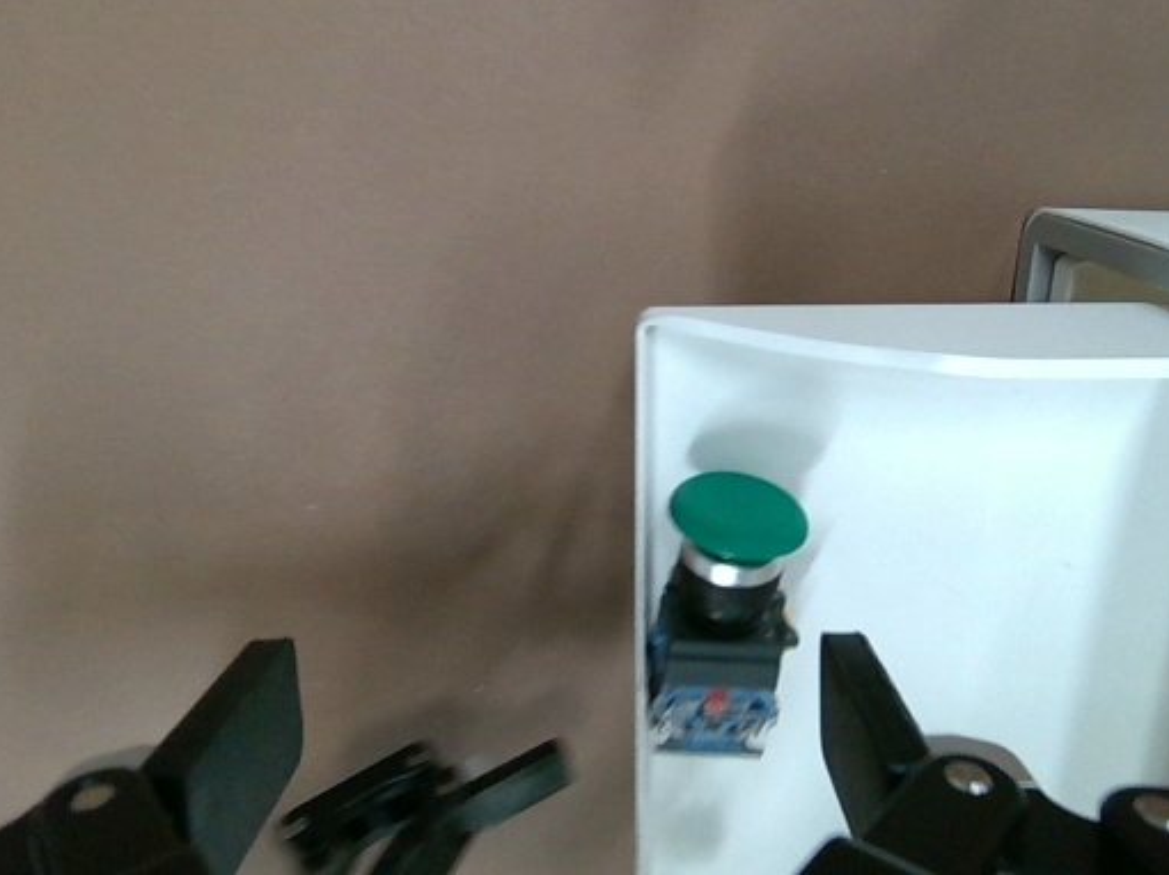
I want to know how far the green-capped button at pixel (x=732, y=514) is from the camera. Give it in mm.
238 mm

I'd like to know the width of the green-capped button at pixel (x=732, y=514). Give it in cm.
3.7 cm

